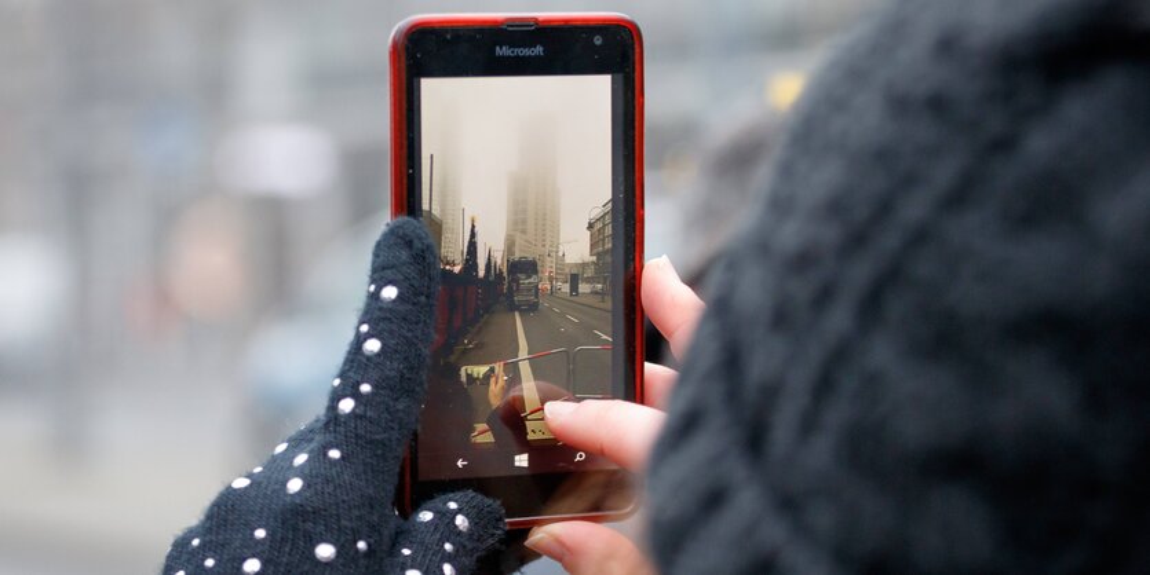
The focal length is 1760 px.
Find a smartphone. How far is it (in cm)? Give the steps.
Location: (524, 245)
Edges: (519, 18), (528, 526)
Size in pixels = √((528 - 519)² + (526 - 18)²) = 508 px
True size ≈ 14.3 cm
Depth = focal length · true size / size in pixels = 1760 · 14.3 / 508 = 49.5 cm
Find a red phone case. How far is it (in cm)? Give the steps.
Location: (638, 174)
Edges: (497, 17), (576, 516)
Size in pixels = √((576 - 497)² + (516 - 17)²) = 505 px
True size ≈ 13.9 cm
Depth = focal length · true size / size in pixels = 1760 · 13.9 / 505 = 48.4 cm
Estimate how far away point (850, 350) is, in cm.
27.4
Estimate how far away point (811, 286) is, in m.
0.277
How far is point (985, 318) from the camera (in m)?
0.268
